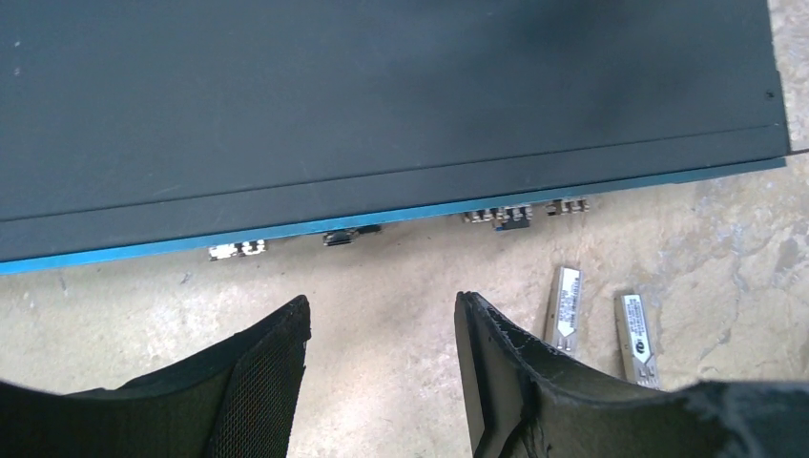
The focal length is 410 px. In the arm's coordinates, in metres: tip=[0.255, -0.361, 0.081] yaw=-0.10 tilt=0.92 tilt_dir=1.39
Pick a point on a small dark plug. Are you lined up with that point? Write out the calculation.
Small dark plug: at (342, 236)
Spot straight below the gripper: (381, 287)
Offset right in the picture ≈ -0.019 m
Offset up in the picture ≈ 0.025 m
Picture right, in the arm's axes = (cos(yaw), sin(yaw)) = (cos(-0.10), sin(-0.10)) = (0.995, -0.100)
Picture up, in the arm's axes = (-sin(yaw), cos(yaw)) = (0.100, 0.995)
Move = offset right × picture right + offset up × picture up = -0.019 × (0.995, -0.100) + 0.025 × (0.100, 0.995) = (-0.016, 0.027) m
Target = tip + move = (0.255, -0.361) + (-0.016, 0.027) = (0.239, -0.334) m
Length of the move = √((-0.016)² + 0.027²) = 0.031 m
Lined up (within 0.02 m)? 0.031 ≥ 0.02, so no
